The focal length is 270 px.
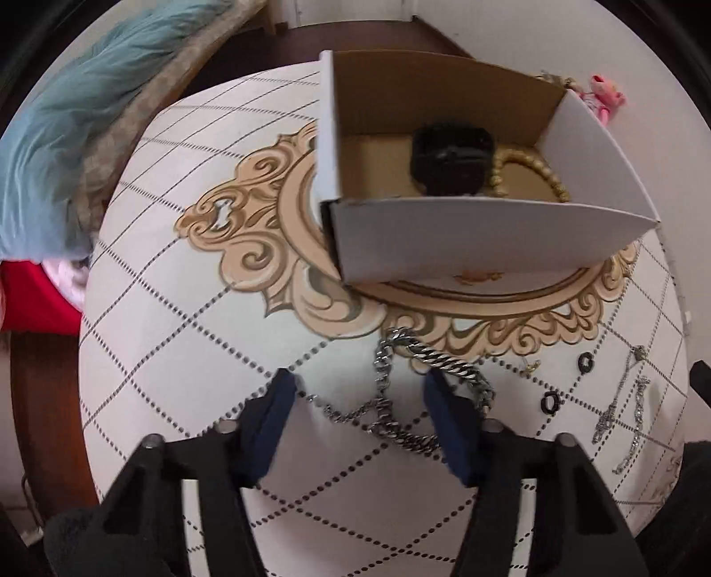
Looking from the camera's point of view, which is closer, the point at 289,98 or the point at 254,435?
the point at 254,435

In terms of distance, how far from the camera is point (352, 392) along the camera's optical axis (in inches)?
4.88

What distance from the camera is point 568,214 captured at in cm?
7.7

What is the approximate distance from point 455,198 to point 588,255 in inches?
4.72

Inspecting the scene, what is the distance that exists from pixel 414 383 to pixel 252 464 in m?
0.084

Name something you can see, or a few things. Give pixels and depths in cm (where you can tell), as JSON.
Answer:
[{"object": "curb chain", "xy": [438, 362]}, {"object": "bench", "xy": [178, 320], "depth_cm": 13.5}]

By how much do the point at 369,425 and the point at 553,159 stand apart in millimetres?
232

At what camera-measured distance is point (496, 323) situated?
13.2 centimetres

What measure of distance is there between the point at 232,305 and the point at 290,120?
0.509ft

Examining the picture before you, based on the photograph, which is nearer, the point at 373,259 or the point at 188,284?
the point at 373,259

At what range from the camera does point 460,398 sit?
92 mm

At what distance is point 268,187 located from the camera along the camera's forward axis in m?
0.159

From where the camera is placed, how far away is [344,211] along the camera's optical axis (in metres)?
0.074

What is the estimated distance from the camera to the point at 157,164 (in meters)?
0.176

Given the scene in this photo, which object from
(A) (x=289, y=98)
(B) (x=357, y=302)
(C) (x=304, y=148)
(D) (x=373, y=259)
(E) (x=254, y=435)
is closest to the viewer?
(E) (x=254, y=435)

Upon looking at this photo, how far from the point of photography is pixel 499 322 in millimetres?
132

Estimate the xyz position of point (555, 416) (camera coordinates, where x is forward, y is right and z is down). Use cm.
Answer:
(11.5, 11.3, 6.6)

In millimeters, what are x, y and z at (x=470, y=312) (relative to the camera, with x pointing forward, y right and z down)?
(134, 59, 5)
